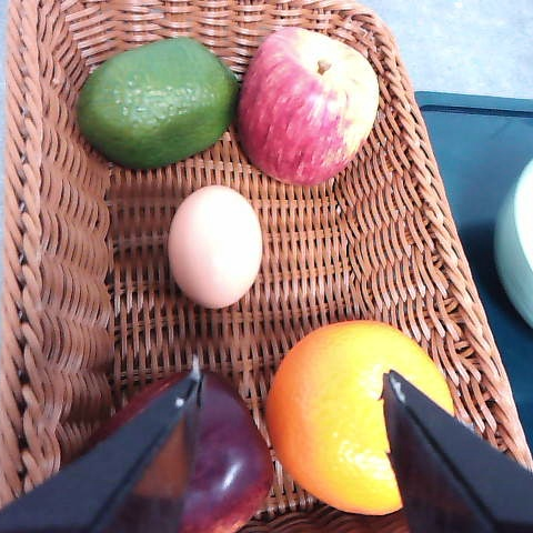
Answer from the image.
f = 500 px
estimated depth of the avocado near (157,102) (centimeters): 23.0
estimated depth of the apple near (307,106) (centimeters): 23.6
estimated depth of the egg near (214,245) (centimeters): 22.1
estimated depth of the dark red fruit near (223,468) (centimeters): 17.0
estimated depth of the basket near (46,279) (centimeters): 18.6
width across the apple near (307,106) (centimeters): 6.8
